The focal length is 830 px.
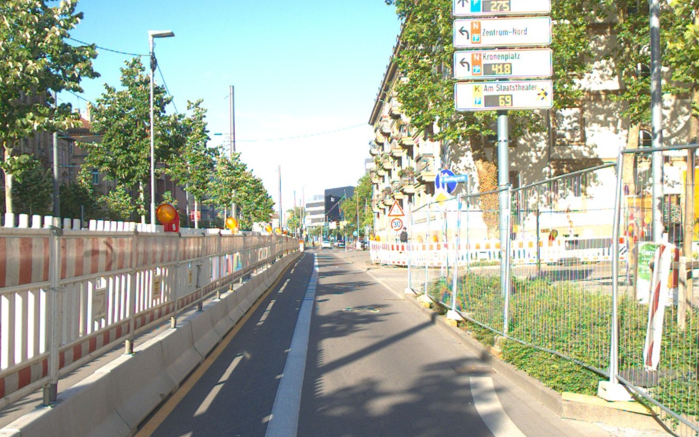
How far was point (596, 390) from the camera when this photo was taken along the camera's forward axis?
7.45 meters

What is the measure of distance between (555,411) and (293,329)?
7.09 meters

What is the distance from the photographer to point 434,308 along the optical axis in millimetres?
17054

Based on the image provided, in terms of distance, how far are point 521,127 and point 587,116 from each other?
3342 mm

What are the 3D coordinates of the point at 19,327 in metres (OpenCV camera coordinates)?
(-1.80, 0.57, 4.49)

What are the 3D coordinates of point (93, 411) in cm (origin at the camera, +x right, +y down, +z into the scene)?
(-176, 127, 568)

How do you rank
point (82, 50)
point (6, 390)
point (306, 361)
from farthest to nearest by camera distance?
1. point (82, 50)
2. point (306, 361)
3. point (6, 390)

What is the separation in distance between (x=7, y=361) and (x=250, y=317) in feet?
39.0

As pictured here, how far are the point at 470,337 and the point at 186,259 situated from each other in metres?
4.61

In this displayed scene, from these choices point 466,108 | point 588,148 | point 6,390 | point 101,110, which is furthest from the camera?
point 588,148

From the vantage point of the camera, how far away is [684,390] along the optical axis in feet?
22.1

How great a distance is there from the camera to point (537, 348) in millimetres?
9259

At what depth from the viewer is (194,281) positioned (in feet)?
35.4

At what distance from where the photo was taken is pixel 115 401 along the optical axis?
6.30 meters

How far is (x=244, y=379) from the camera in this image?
360 inches

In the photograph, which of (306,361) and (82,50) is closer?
(306,361)

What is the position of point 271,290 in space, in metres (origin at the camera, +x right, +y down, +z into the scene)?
(-2.25, 1.98, 23.76)

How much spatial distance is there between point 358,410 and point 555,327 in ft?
11.3

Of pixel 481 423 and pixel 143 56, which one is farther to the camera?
pixel 143 56

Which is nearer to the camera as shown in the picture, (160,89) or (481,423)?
(481,423)

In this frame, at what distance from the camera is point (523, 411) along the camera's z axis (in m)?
7.59

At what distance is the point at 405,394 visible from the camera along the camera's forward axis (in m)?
8.36

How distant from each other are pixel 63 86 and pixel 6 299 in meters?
8.88
